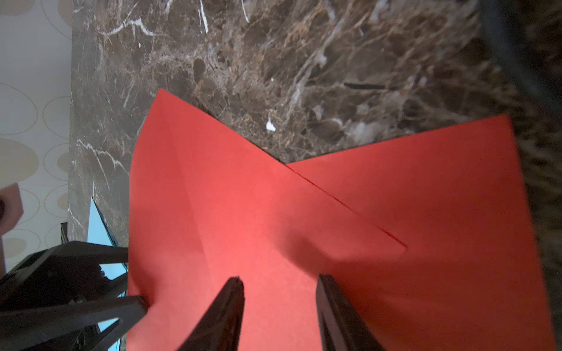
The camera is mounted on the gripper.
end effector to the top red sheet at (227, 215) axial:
4.6 cm.
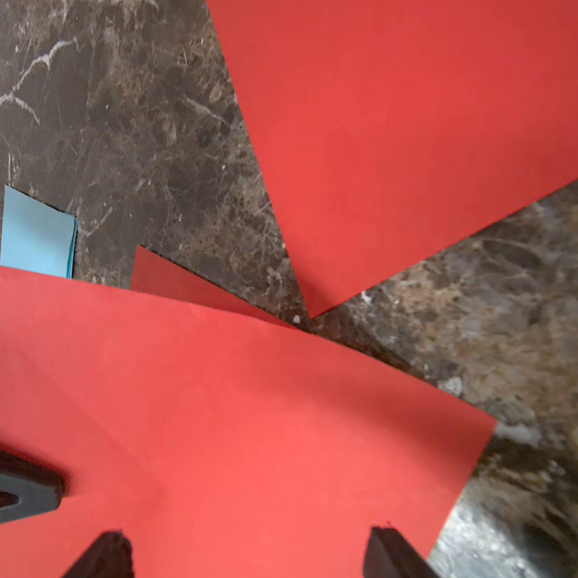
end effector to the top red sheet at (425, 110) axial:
7.0 cm.
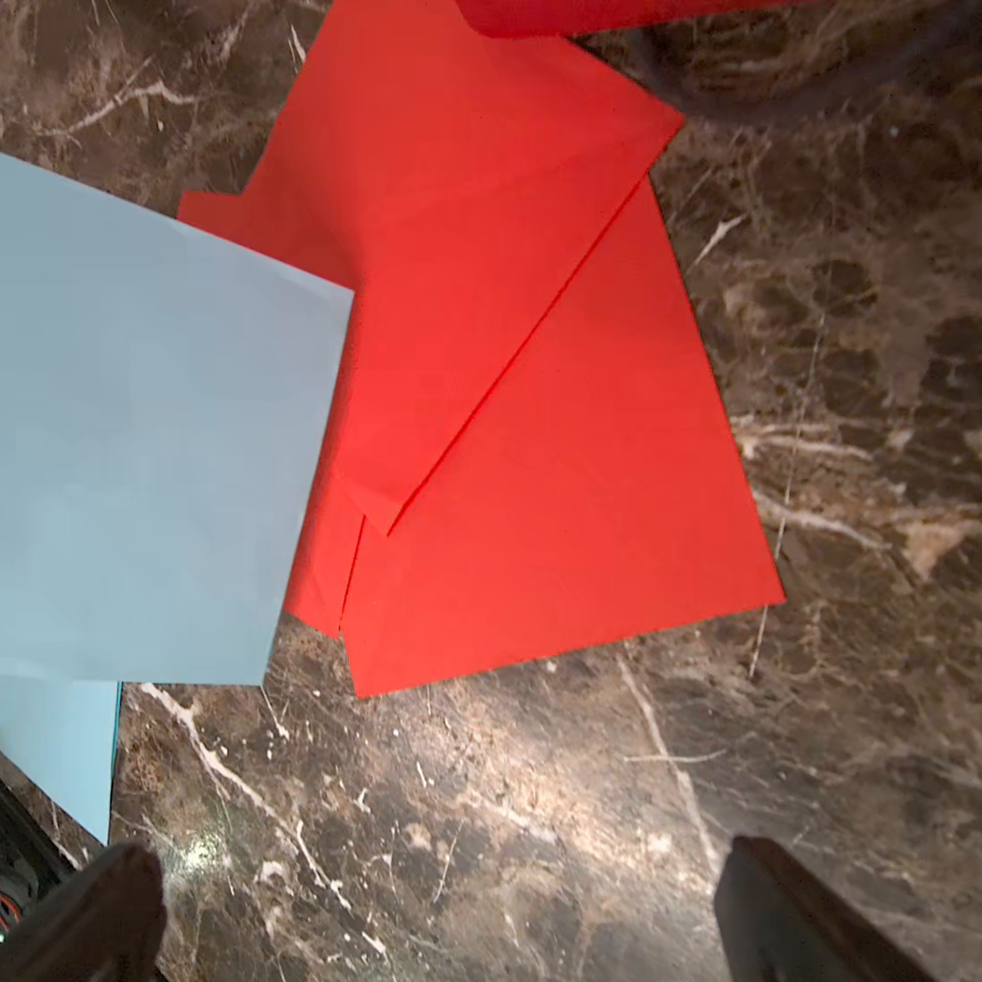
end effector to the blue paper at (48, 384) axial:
16.1 cm.
